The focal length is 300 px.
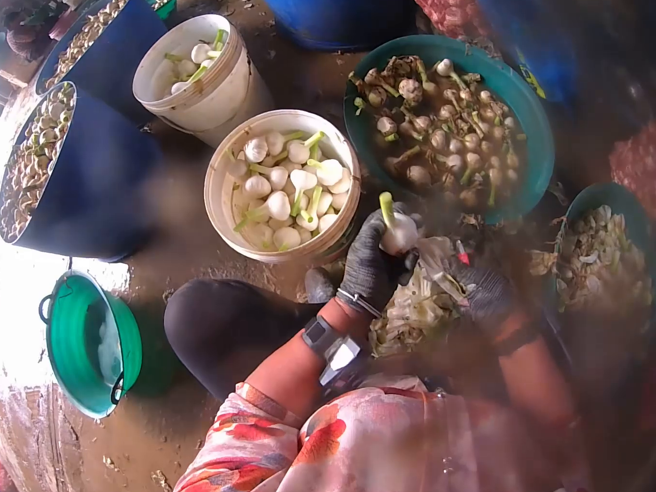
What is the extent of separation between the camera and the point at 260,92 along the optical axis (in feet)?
2.46

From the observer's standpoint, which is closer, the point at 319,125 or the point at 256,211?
the point at 319,125

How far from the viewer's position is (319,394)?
33.0 cm

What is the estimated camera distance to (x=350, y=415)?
0.807 feet

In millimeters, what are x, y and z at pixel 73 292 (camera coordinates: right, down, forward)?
(-992, 190, 840)

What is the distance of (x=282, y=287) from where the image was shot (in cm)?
79.6

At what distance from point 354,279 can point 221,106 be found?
0.56 meters

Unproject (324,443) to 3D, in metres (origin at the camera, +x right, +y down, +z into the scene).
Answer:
(0.003, 0.170, 0.215)

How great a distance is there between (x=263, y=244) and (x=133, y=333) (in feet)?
2.15

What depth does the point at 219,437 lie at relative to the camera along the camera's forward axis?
0.25 m

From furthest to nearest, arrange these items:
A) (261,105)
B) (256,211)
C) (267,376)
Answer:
(261,105), (256,211), (267,376)

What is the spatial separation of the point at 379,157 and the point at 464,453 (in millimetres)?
633

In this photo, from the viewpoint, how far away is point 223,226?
0.53m

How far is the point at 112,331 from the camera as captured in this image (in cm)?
88.4

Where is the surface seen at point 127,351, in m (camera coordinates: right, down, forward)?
(-0.609, 0.336, 0.724)

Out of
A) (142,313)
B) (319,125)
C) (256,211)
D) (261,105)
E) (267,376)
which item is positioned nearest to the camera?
(267,376)

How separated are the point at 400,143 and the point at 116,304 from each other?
0.98m

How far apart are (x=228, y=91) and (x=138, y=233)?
598 millimetres

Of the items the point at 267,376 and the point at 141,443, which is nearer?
the point at 267,376

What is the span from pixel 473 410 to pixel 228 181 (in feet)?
1.97

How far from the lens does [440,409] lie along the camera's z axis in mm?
242

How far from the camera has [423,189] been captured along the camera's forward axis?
2.179 feet
